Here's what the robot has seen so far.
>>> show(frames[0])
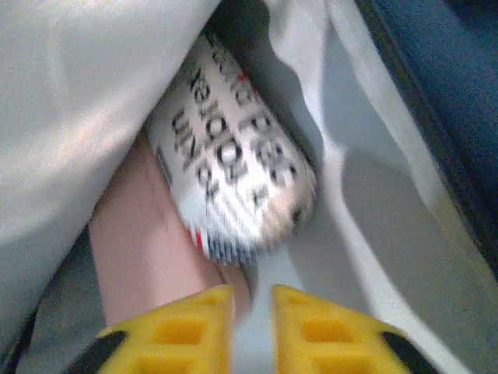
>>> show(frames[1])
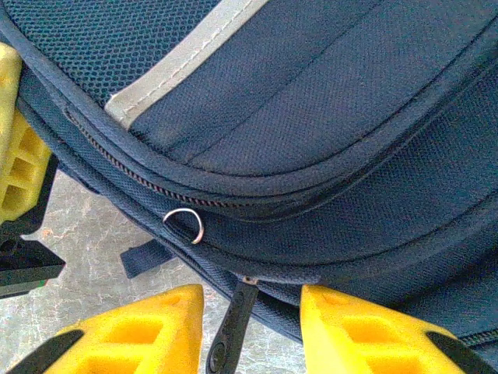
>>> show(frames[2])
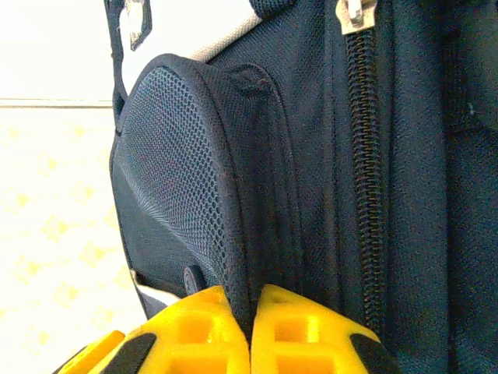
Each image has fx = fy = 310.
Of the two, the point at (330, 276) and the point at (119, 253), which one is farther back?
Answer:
the point at (119, 253)
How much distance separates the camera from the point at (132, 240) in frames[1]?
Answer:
31.7 cm
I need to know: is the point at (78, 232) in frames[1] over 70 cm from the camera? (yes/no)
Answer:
no
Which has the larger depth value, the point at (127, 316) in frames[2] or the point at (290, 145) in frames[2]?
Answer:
the point at (127, 316) in frames[2]
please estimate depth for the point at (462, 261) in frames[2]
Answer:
9.2 cm
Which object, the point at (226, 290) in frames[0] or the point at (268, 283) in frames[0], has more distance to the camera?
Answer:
the point at (268, 283) in frames[0]
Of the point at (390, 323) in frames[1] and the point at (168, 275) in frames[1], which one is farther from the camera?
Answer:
the point at (168, 275) in frames[1]
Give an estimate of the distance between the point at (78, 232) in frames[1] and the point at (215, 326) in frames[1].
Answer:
20.6 cm
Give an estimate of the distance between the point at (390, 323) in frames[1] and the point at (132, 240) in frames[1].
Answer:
29.5 cm
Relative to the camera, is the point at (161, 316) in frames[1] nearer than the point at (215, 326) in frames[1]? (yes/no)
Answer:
yes
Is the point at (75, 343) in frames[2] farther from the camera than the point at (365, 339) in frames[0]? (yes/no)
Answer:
yes
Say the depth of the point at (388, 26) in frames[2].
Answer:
8.6 cm
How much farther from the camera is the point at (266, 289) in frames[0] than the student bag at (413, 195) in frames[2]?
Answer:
6.8 cm
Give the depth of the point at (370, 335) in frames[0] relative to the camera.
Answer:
6.2 cm
